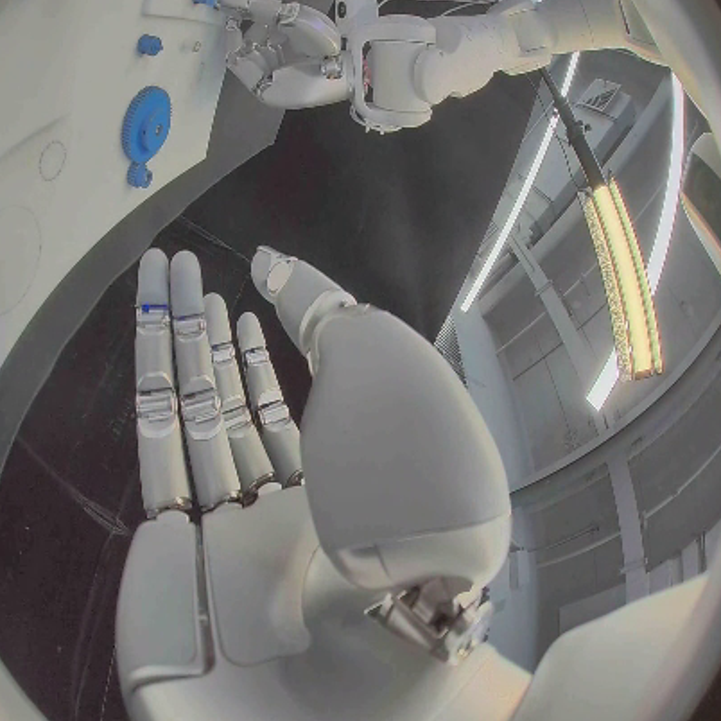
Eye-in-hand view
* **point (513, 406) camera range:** 2.314 m
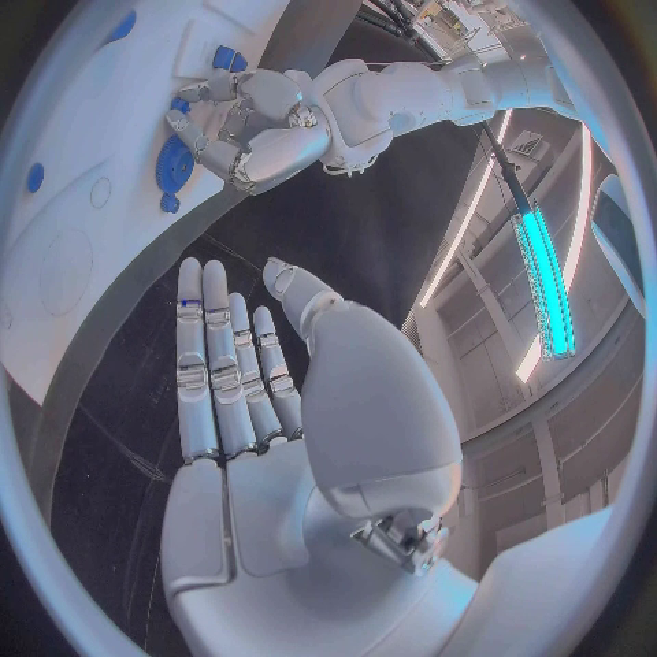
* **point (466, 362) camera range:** 2.140 m
